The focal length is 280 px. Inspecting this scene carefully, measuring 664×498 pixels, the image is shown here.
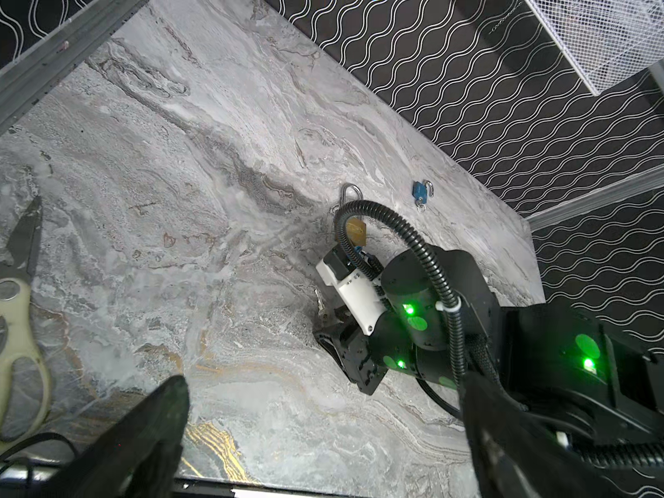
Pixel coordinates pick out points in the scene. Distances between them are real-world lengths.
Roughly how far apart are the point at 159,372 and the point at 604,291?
40.17 inches

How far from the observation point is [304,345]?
374 mm

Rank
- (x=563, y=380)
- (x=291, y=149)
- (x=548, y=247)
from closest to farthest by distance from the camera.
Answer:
(x=563, y=380) → (x=291, y=149) → (x=548, y=247)

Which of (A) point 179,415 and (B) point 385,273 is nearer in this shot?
(A) point 179,415

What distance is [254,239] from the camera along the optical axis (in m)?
0.376

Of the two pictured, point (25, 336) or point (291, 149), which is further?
point (291, 149)

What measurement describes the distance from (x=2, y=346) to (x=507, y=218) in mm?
1048

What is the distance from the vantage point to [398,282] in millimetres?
226

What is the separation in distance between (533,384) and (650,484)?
0.739 meters

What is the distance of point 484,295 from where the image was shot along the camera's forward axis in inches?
8.33

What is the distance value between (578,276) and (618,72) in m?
0.546

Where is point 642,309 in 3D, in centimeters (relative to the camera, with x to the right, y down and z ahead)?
(74.4, 13.5, 69.3)

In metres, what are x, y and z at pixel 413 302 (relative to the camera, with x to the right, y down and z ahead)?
(0.060, 0.036, 0.210)

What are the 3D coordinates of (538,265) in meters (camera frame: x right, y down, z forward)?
(0.676, 0.047, 0.932)

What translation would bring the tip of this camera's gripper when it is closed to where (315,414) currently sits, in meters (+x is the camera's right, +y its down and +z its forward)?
(-0.019, 0.145, 0.259)

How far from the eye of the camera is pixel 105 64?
0.332m

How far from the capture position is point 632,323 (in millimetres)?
700

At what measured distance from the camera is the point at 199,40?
42.1 centimetres

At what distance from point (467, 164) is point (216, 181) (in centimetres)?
75.4

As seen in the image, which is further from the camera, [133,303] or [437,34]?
[437,34]

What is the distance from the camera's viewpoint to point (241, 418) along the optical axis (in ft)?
1.014

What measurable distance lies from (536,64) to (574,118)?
18.6cm

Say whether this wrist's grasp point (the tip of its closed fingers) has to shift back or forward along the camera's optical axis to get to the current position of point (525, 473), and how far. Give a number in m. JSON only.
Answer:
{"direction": "back", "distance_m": 0.025}

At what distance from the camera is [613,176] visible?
0.794 m

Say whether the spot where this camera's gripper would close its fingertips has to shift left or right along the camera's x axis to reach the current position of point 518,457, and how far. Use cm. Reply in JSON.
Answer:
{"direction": "right", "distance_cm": 5.0}

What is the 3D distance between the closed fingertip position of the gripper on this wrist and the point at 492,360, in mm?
162

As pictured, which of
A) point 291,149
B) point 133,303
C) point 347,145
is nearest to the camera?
point 133,303
